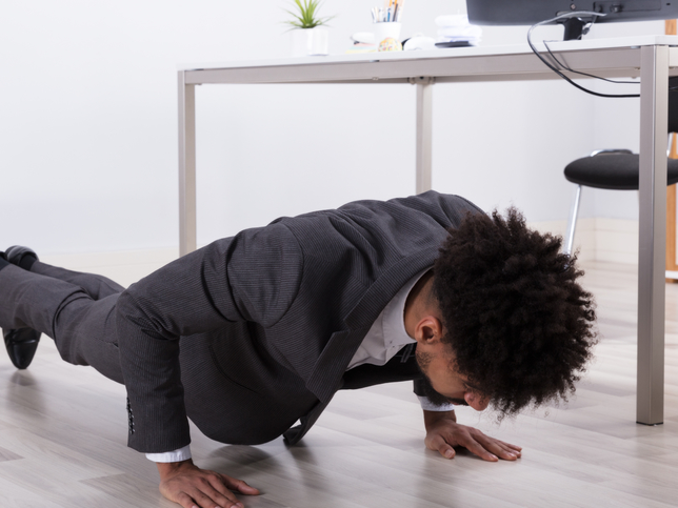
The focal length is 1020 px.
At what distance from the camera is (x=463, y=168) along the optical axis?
4057 millimetres

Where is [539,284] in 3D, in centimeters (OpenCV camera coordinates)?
(21, 3, 106)

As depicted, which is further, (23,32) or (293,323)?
(23,32)

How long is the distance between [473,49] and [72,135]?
163cm

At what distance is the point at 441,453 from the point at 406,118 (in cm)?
250

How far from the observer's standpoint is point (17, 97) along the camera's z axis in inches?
121

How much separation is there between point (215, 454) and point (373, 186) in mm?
2356

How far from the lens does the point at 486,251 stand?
108 centimetres

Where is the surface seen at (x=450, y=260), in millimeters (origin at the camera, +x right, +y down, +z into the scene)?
(121, 7, 1110)

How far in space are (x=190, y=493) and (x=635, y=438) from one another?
761 mm

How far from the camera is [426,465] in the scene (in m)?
1.52

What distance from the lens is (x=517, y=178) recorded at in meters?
4.19

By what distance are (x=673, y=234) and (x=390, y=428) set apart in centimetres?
219

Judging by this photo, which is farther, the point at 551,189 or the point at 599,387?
the point at 551,189

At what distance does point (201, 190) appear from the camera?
11.3ft

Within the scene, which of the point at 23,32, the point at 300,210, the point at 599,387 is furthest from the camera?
the point at 300,210

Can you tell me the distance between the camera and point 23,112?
3.07m

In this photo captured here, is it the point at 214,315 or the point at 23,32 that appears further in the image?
the point at 23,32

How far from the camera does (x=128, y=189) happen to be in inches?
130

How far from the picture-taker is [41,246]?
10.3 feet

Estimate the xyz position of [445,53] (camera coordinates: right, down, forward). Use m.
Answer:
(0.21, -0.40, 2.03)

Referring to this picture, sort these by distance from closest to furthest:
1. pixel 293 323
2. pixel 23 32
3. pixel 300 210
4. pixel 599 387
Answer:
pixel 293 323, pixel 599 387, pixel 23 32, pixel 300 210

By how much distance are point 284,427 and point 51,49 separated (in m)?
1.95
